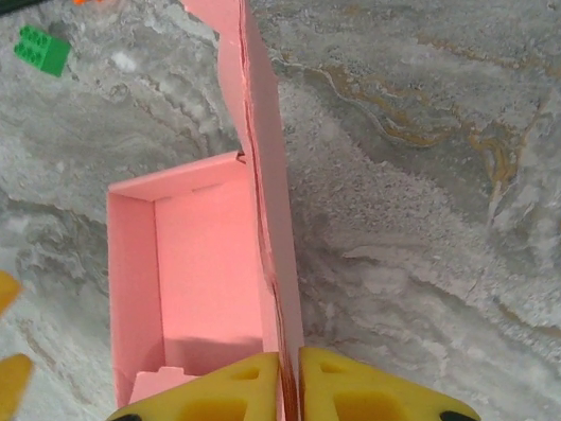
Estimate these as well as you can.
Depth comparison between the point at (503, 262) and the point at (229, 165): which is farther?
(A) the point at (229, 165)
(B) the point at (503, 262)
A
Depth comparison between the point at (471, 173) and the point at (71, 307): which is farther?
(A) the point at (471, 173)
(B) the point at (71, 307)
B
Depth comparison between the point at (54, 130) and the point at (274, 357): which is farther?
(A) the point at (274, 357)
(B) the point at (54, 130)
B
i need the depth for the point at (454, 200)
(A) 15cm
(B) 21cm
B
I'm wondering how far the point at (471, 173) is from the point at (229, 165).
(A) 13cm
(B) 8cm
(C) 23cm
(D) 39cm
A
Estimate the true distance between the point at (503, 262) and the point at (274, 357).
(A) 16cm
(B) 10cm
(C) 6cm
A
